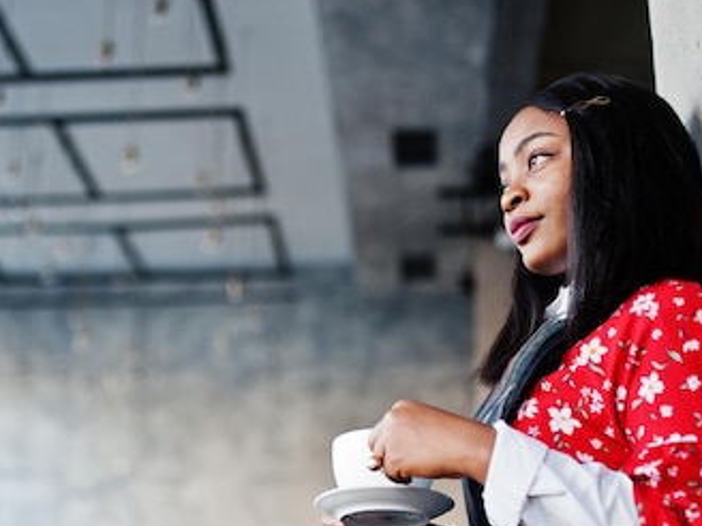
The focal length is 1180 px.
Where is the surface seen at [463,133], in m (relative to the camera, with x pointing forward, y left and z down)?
(7.06, -0.65, -0.76)

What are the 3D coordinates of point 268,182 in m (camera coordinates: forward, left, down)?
(8.90, 0.62, -0.60)

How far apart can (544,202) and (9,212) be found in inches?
334

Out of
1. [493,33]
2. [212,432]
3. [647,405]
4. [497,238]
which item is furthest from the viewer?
[212,432]

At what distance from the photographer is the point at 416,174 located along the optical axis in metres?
7.49

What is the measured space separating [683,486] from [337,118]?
5.82 metres

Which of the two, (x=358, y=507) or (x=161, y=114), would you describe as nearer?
(x=358, y=507)

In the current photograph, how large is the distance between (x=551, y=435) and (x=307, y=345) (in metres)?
9.26

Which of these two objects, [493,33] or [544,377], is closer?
[544,377]

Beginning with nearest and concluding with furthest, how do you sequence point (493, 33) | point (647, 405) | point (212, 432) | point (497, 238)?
point (647, 405) → point (493, 33) → point (497, 238) → point (212, 432)

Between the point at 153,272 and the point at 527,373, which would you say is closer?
the point at 527,373

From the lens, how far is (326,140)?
27.3 feet

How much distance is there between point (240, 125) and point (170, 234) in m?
2.02

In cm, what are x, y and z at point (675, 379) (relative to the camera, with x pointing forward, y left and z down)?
(116, -31, 11)

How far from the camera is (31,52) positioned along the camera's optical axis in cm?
727

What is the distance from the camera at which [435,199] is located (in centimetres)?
787

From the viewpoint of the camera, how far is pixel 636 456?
1.13 meters

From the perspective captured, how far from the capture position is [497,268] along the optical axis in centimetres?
823

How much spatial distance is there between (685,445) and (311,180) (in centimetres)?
788

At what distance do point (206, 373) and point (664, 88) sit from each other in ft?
29.8

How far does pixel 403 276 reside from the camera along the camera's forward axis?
9448mm

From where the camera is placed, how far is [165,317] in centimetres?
1070

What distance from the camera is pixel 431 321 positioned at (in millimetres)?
10373
